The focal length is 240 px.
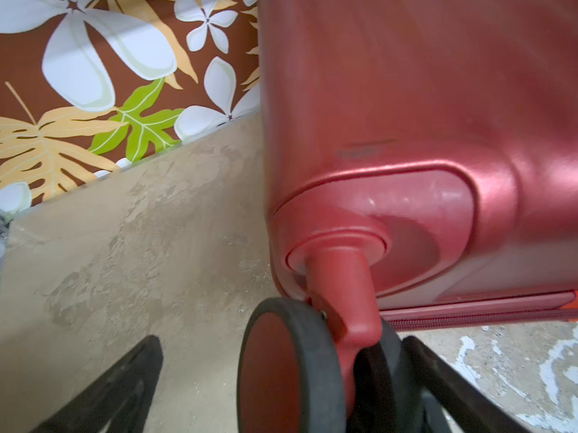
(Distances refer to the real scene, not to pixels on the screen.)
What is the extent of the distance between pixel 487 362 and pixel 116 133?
0.630 m

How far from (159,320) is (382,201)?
0.323m

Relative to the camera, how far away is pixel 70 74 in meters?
0.352

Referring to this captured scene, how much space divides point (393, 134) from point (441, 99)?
3.0 cm

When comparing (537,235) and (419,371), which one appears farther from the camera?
(537,235)

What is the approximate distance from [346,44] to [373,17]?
0.031 metres

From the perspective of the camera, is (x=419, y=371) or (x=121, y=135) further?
(x=121, y=135)

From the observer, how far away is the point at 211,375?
27.3cm

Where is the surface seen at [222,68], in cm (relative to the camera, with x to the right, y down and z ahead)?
(-12.8, -26.5, 45.5)

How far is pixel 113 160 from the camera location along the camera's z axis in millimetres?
472

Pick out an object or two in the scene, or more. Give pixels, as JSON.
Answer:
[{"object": "seam zipper", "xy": [478, 323]}, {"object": "red-and-black wheel", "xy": [287, 375]}]

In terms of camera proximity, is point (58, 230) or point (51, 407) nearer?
point (51, 407)

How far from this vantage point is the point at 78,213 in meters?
0.410

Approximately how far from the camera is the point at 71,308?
1.065 feet

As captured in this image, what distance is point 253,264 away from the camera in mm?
337

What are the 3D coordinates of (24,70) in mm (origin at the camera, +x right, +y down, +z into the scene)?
(-375, -194, 326)

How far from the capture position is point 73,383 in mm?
278

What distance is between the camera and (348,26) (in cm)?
13.8
